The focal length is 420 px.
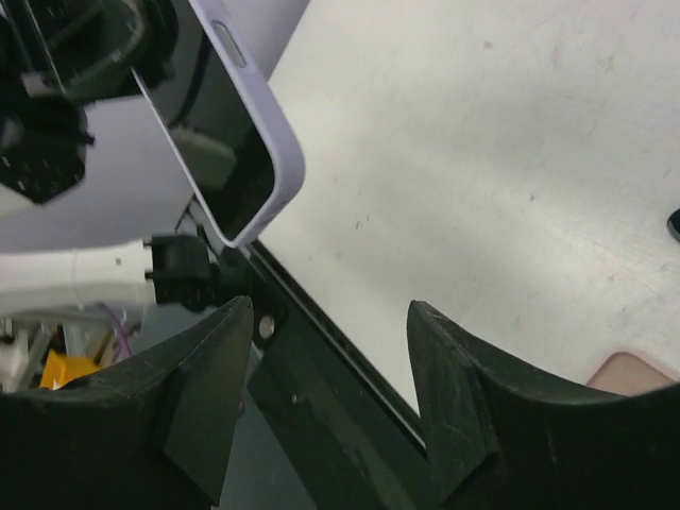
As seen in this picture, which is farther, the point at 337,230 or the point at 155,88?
the point at 337,230

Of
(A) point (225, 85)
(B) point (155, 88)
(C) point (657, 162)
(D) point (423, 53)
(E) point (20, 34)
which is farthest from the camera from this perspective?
(D) point (423, 53)

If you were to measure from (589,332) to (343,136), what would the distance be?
0.371 meters

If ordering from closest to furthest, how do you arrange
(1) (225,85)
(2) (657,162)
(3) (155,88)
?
(1) (225,85) → (3) (155,88) → (2) (657,162)

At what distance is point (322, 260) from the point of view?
0.526m

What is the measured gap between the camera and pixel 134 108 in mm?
674

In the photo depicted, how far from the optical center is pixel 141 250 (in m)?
0.498

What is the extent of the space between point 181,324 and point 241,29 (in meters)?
0.517

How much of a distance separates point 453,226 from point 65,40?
33.2 centimetres

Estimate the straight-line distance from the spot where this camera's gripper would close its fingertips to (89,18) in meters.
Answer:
0.168

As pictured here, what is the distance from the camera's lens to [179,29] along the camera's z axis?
153mm

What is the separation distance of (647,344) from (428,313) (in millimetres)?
251

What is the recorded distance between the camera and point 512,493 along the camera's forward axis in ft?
0.223

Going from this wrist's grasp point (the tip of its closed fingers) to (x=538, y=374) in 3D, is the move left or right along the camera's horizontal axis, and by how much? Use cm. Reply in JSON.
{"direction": "right", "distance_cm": 4.2}

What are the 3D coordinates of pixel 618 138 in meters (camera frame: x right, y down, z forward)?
(0.223, -0.091, 0.328)

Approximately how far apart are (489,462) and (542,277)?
12.04 inches

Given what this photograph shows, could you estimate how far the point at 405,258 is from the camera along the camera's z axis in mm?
440

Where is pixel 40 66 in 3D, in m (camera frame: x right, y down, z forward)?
(-0.152, -0.096, 0.211)

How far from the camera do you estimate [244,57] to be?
0.142 m

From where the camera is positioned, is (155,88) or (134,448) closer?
(134,448)

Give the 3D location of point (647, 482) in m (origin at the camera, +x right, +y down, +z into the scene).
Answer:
(0.031, 0.023, 0.041)

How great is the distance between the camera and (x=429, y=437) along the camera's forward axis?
114 millimetres

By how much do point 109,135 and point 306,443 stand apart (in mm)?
565

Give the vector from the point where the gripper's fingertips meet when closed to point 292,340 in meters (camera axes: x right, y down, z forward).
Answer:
(-0.053, 0.090, 0.376)

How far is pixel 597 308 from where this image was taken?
310 mm

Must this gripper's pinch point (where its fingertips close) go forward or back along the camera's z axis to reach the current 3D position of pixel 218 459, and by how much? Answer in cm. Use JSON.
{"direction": "back", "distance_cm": 4.3}

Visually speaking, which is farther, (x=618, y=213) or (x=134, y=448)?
(x=618, y=213)
